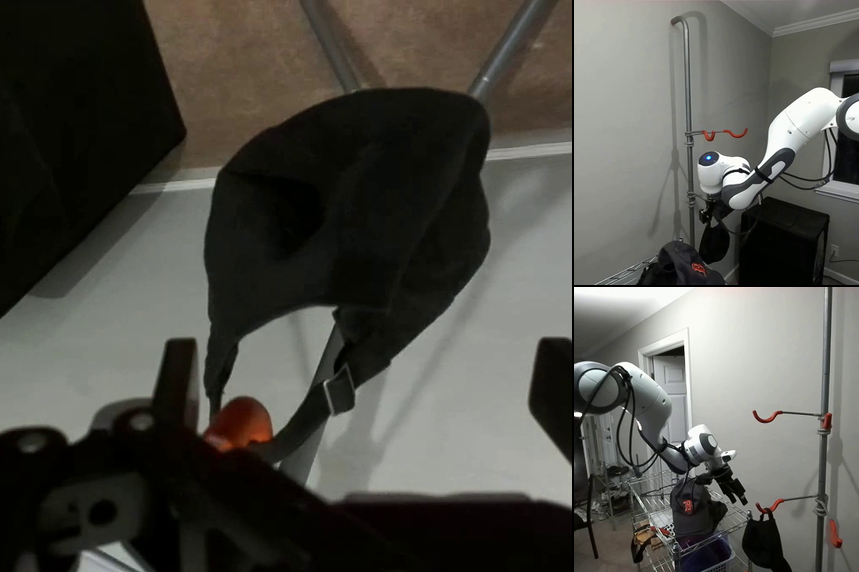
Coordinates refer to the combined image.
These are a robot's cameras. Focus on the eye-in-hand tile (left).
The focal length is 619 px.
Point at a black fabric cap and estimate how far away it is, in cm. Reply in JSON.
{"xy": [377, 212], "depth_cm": 26.0}
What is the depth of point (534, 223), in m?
0.99
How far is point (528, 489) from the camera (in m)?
0.64
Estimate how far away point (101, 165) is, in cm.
126.0
